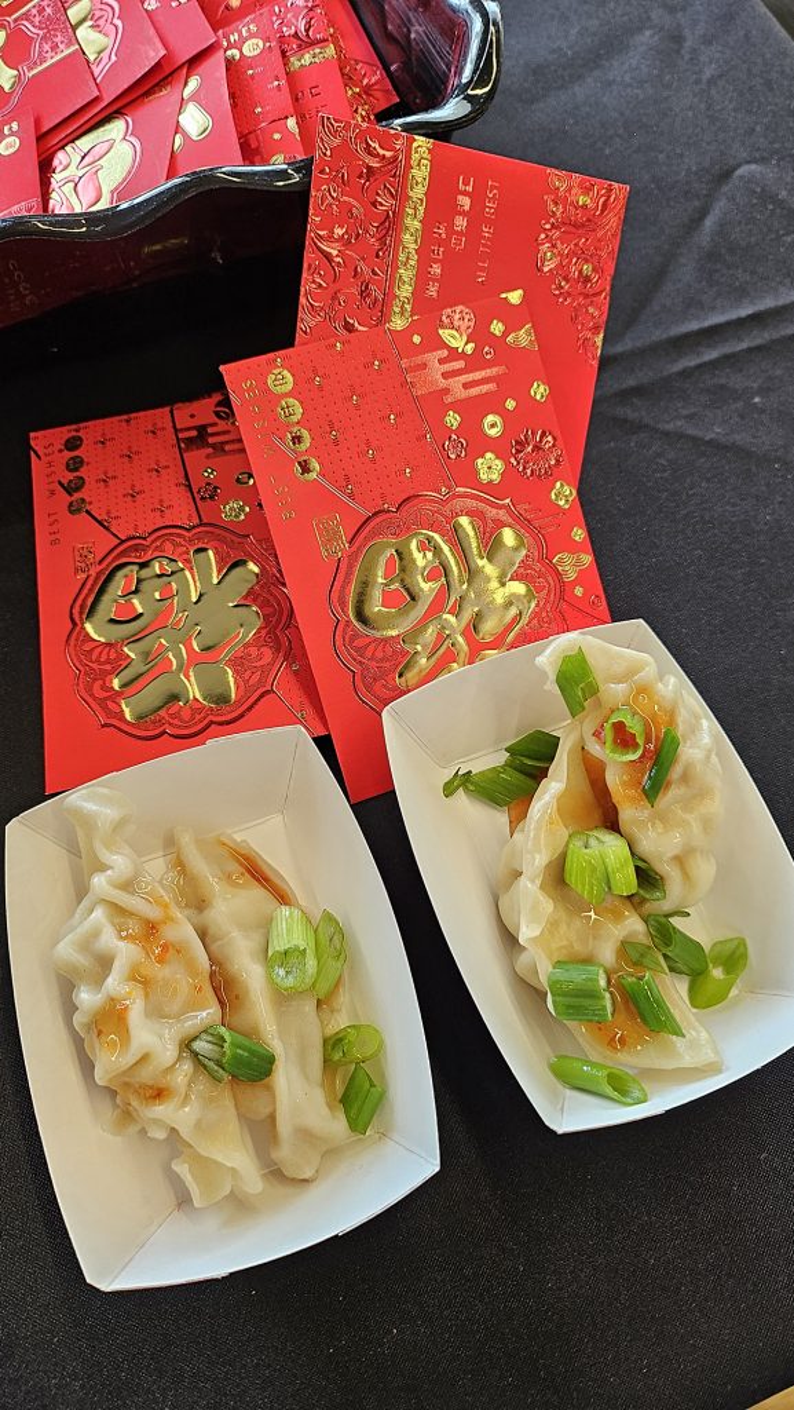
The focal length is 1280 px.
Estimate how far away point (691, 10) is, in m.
0.405
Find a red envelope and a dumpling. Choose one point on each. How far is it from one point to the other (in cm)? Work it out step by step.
Red envelope: at (413, 510), depth ≈ 30.9 cm
Dumpling: at (150, 1004), depth ≈ 25.8 cm
Difference in the image plane ≈ 12.0 cm
Depth difference = 30.9 − 25.8 = 5.1 cm
Total distance = √(difference in the image plane² + depth difference²) = √(12.0² + 5.1²) = 13.0 cm
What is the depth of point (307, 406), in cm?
30.8
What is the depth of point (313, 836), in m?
0.286
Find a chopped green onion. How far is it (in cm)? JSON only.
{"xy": [493, 784], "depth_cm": 29.2}
